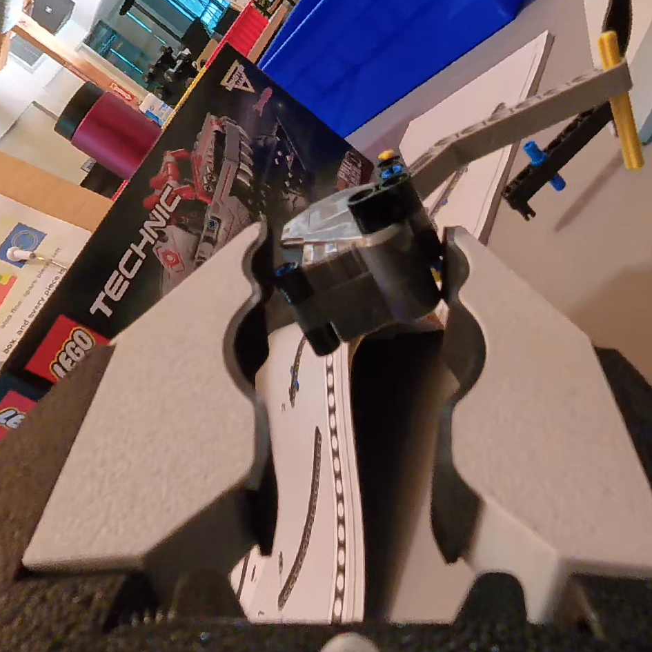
**Question:** Estimate the distance between the camera and the long light grey beam at <516, 123>.
**Answer:** 14.7 centimetres

**Question:** How far does the camera sit from the black beam at <564, 147>?
**Answer:** 20.0 centimetres

**Question:** Depth to the yellow axle at <623, 101>, please.
**Answer:** 15.6 centimetres

**Question:** I'm wondering how far the black beam at <564, 147> is from the long light grey beam at <516, 123>.
**Answer:** 6.7 centimetres

**Question:** What's the 3D distance the yellow axle at <623, 101> to the point at <337, 82>?
**Answer:** 36.0 centimetres

**Question:** Could you check if the point at <385, 541> is closer to the camera than 40 centimetres?
**Answer:** Yes

